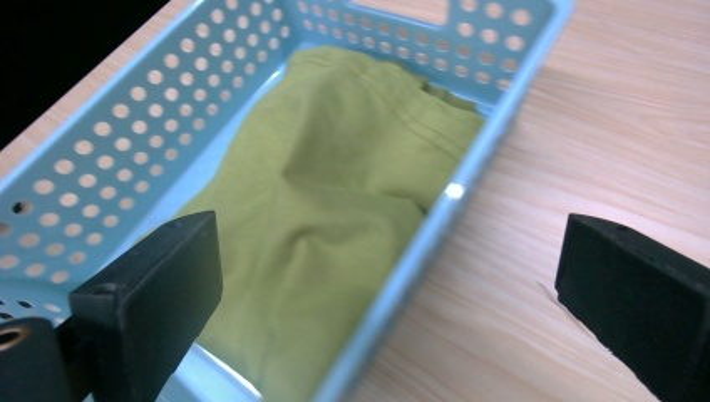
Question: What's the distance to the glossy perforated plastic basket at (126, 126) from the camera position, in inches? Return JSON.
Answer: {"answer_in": 9.0}

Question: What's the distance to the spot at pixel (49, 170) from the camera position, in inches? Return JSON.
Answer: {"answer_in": 8.0}

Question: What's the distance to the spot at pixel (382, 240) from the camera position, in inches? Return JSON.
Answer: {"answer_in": 7.1}

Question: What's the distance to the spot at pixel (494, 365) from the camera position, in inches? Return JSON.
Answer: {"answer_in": 7.2}

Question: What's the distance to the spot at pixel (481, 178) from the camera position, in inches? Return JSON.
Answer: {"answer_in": 9.0}

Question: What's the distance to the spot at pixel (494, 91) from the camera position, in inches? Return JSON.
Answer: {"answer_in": 9.3}

